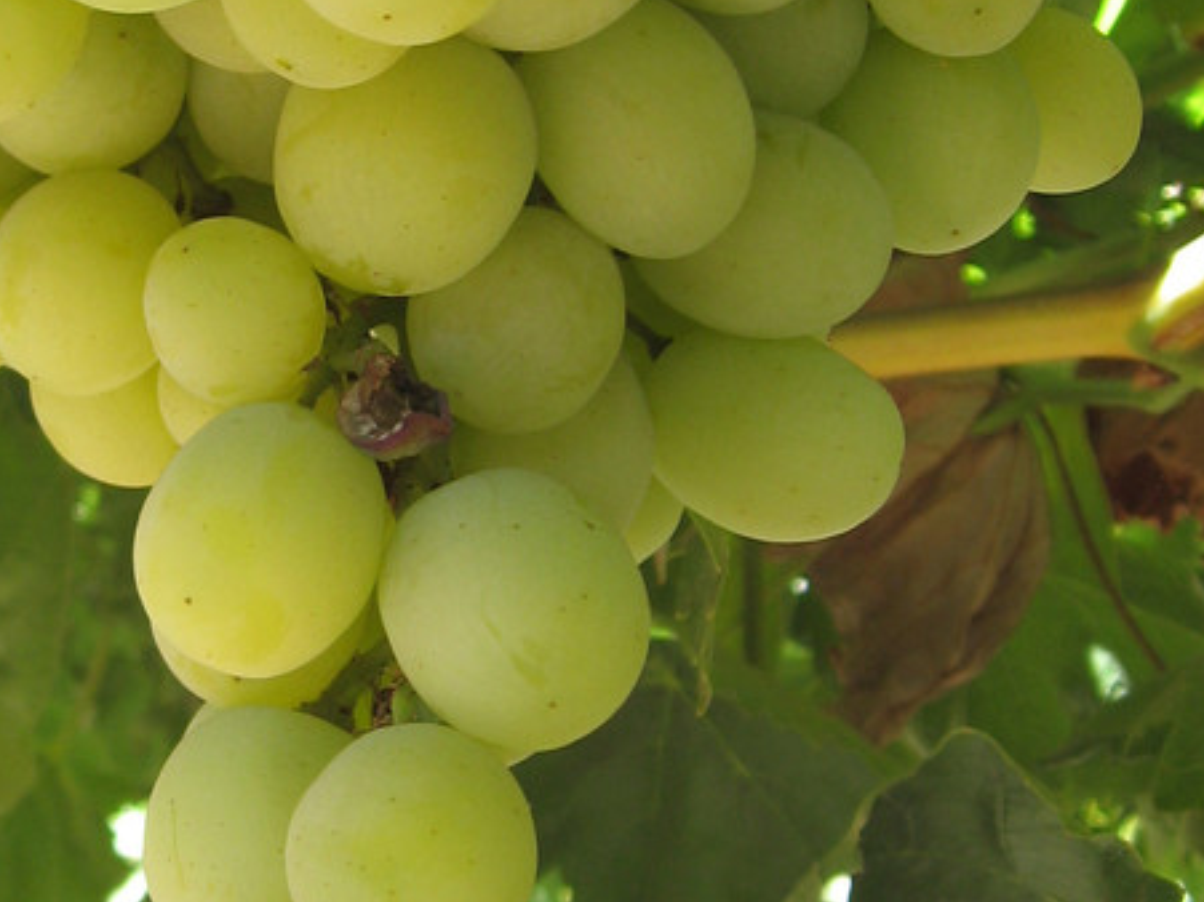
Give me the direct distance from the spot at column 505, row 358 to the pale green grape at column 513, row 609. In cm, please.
3.2
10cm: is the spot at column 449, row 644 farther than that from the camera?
Yes.
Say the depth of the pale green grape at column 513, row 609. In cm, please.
25.8
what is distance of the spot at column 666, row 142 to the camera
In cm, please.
28.5
